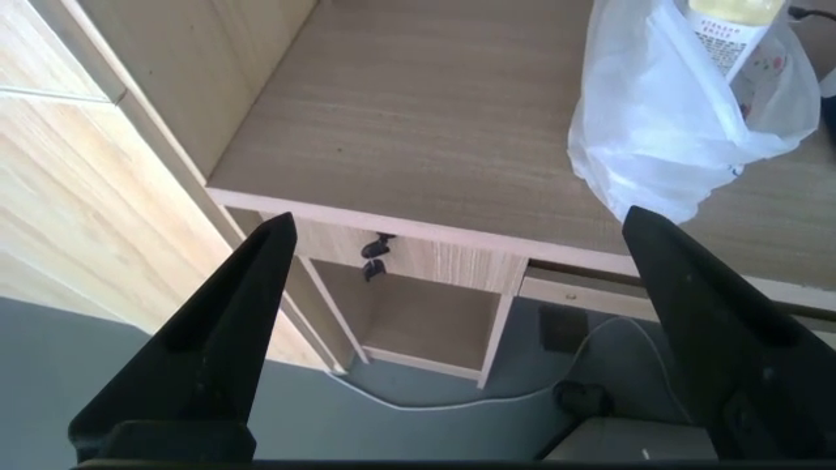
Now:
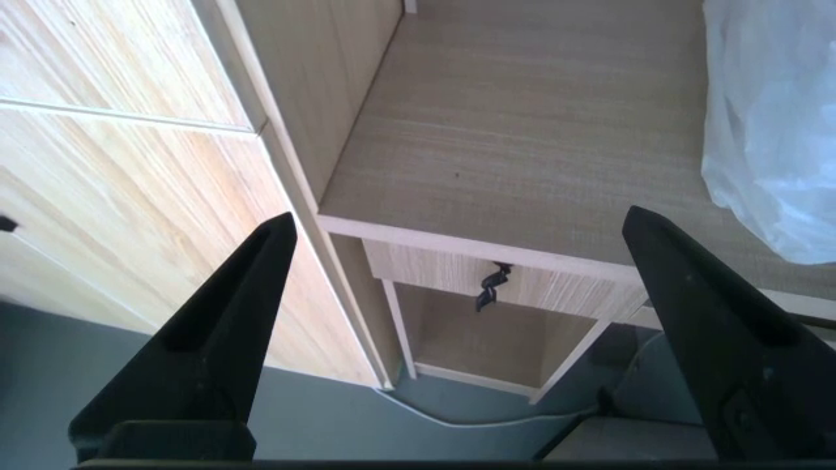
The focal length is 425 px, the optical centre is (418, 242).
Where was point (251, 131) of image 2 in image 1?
[108, 101]
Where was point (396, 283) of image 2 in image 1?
[312, 260]
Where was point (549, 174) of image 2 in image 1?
[427, 149]
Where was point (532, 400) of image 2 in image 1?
[479, 383]
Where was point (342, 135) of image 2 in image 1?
[237, 113]
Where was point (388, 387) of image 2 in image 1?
[339, 370]
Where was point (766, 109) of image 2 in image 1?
[597, 81]
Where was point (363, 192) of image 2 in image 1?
[251, 166]
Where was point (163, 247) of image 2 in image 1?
[81, 223]
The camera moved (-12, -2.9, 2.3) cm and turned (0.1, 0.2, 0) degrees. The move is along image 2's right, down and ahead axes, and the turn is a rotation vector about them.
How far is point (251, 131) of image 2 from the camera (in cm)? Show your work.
Same point in image 1: (108, 101)
Lens distortion: small
Without the rotation = (108, 101) rotated by (-0.1, -0.2, 0) degrees = (106, 101)
Parallax in x = 106 − 251 = -145 px
Pixels from centre = 106 − 418 = -312 px
Depth = (focal length × move right − pixels from centre × move ahead) ÷ parallax = (425 × (-12) − (-312) × 2.3) ÷ (-145) = (-5100 − (-717.6)) ÷ (-145) = -4382.4 ÷ (-145) = 30.2 cm
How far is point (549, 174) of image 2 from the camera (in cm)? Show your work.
Same point in image 1: (427, 149)
Lens distortion: small
Without the rotation = (427, 149) rotated by (-0.1, -0.2, 0) degrees = (426, 150)
Parallax in x = 426 − 549 = -123 px
Pixels from centre = 426 − 418 = 8 px
Depth = (focal length × move right − pixels from centre × move ahead) ÷ parallax = (425 × (-12) − 8 × 2.3) ÷ (-123) = (-5100 − 18.4) ÷ (-123) = -5118.4 ÷ (-123) = 41.6 cm
